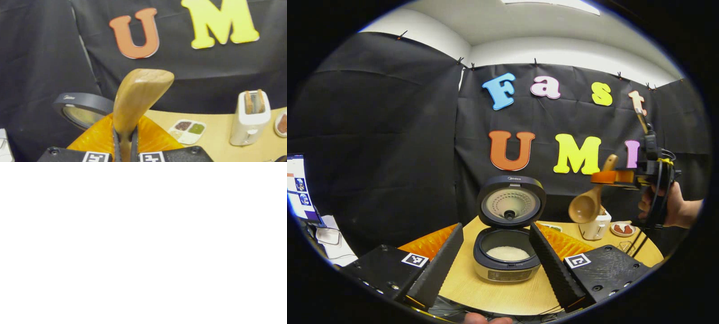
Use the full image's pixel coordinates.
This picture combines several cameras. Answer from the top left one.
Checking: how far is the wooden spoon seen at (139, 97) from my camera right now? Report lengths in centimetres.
9.2
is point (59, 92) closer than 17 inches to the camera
Nope.
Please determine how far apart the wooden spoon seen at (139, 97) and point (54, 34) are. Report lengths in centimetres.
100.3
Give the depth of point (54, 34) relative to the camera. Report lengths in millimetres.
796
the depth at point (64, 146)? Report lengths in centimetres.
112.4
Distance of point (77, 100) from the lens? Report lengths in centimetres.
30.2
